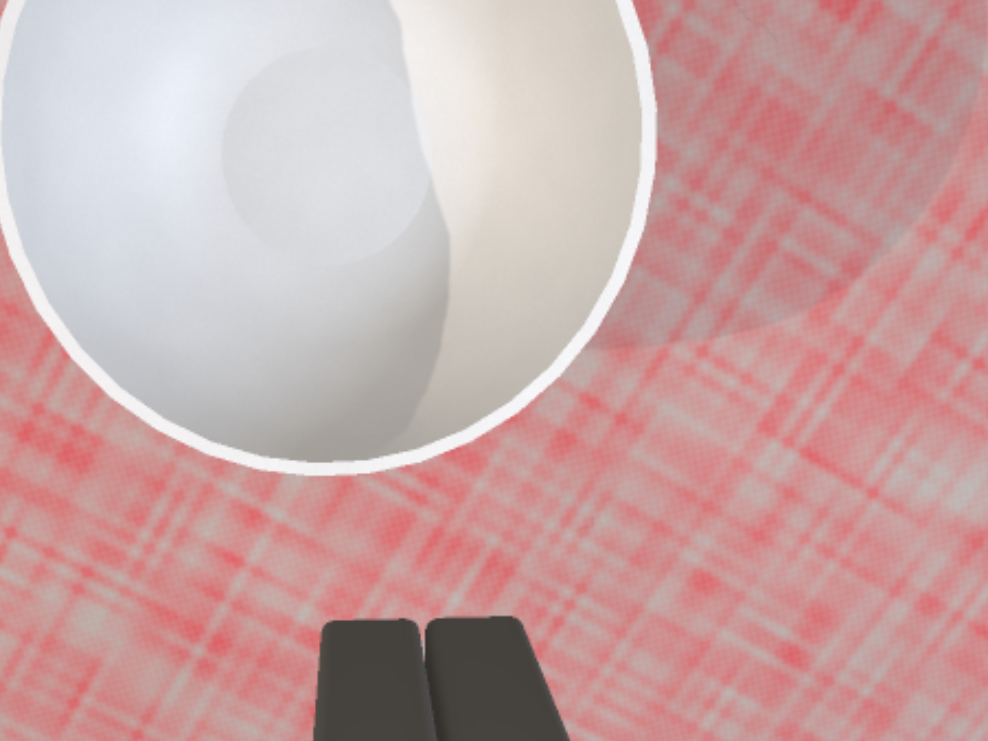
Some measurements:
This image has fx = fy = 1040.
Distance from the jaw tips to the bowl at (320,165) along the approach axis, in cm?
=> 13.1 centimeters
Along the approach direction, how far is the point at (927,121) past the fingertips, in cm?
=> 13.7 centimeters
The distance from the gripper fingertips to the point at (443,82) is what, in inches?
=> 6.4 inches
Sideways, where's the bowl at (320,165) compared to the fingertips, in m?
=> left 0.018 meters
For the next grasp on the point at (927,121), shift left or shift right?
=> right
